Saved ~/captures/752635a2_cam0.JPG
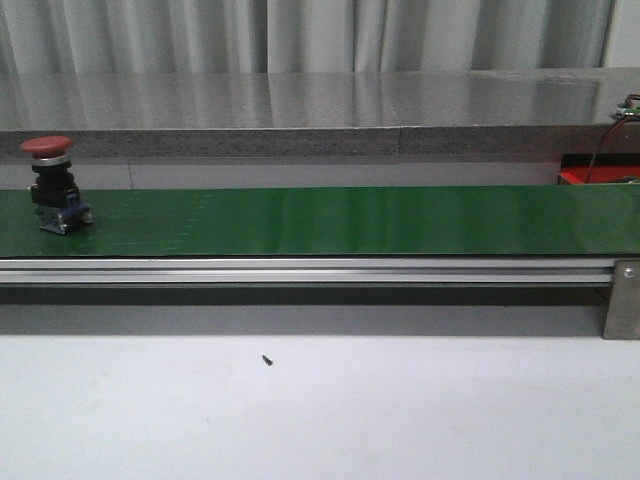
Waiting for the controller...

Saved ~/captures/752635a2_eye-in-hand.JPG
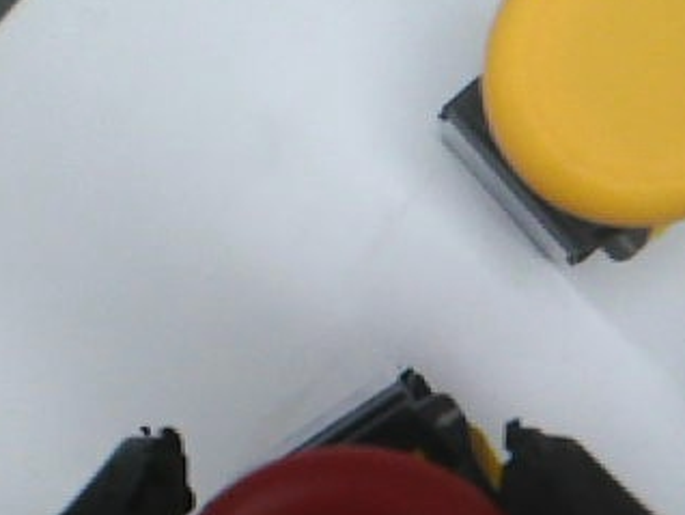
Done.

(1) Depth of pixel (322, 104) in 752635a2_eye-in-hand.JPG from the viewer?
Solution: around 0.208 m
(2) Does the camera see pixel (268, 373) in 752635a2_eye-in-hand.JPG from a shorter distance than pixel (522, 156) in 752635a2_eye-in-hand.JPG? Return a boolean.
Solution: false
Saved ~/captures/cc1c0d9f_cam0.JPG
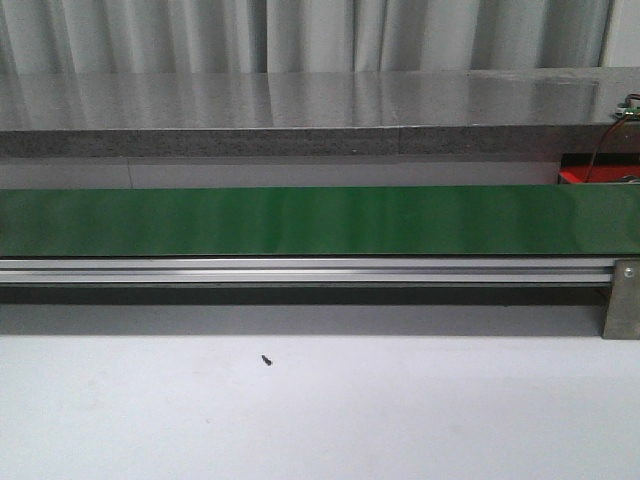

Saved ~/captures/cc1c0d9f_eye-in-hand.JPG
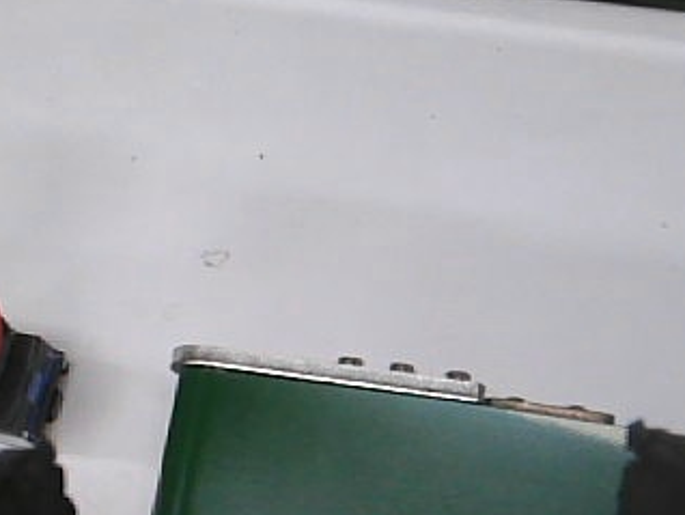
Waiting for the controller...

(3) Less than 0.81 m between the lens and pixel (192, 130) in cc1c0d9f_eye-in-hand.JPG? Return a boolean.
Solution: true
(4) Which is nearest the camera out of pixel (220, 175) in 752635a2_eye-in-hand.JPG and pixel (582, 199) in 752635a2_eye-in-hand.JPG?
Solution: pixel (582, 199) in 752635a2_eye-in-hand.JPG
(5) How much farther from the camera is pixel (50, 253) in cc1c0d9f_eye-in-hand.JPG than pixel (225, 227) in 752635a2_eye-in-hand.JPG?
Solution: 0.143 m
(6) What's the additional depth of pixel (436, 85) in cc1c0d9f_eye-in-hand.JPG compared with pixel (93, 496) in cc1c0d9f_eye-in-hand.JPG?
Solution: around 0.051 m
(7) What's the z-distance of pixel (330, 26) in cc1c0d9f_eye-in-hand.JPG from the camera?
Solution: around 0.383 m
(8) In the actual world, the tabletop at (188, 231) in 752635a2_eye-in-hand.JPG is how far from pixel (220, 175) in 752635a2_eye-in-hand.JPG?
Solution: around 0.013 m
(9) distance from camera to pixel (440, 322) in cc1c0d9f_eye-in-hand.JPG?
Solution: around 0.344 m
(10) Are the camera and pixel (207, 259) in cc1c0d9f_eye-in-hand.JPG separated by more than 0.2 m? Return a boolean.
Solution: true
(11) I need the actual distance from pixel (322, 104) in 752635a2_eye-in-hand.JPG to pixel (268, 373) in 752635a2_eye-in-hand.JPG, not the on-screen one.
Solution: around 0.054 m
